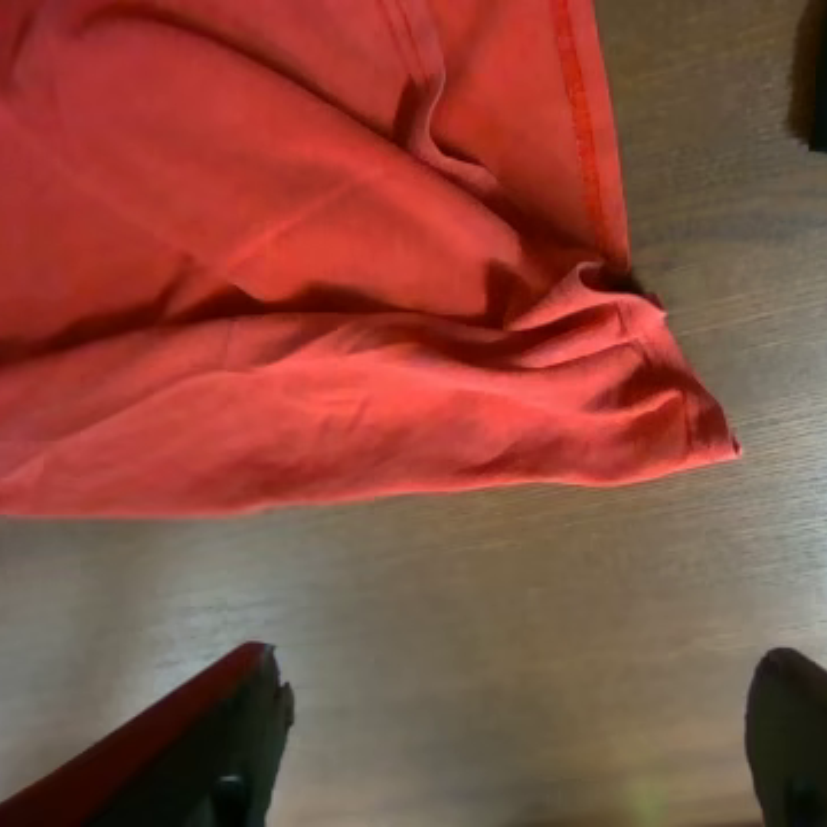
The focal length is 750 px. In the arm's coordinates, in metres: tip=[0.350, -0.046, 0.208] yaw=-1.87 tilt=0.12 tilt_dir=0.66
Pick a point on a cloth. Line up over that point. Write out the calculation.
Cloth: pixel (207, 237)
Going straight down, the gripper lands at: (569, 316)
Offset right in the image ≈ -0.143 m
Offset up in the image ≈ 0.027 m
Image right, in the arm's axes = (cos(yaw), sin(yaw)) = (cos(-1.87), sin(-1.87)) = (-0.295, -0.956)
Image up, in the arm's axes = (-sin(yaw), cos(yaw)) = (0.956, -0.295)
Move = offset right × image right + offset up × image up = -0.143 × (-0.295, -0.956) + 0.027 × (0.956, -0.295) = (0.068, 0.129) m
Goal = tip + move = (0.350, -0.046) + (0.068, 0.129) = (0.418, 0.083) m
Length of the move = √(0.068² + 0.129²) = 0.146 m
Already lined up (within 0.02 m)? 0.146 ≥ 0.02, so no
